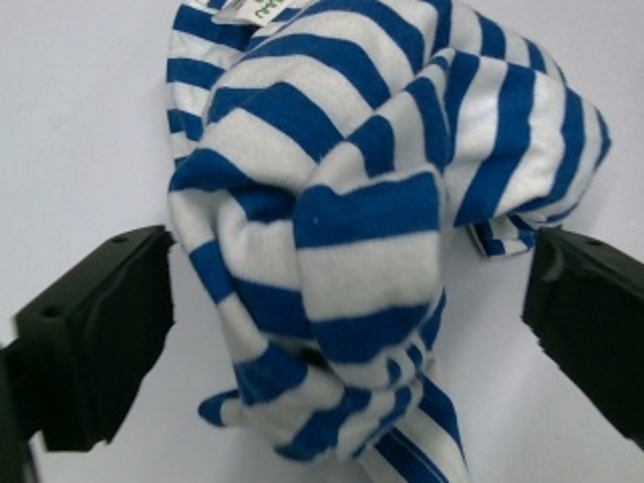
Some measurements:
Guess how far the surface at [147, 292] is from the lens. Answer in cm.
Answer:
8.7cm.
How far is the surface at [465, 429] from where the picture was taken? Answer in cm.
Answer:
It's 14.6cm away.
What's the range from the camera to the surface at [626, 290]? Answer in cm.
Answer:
Maybe 7.3cm.
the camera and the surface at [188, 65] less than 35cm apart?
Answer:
yes
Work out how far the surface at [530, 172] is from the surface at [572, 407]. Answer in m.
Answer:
Approximately 0.083m.
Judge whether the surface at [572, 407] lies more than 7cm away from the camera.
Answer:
yes
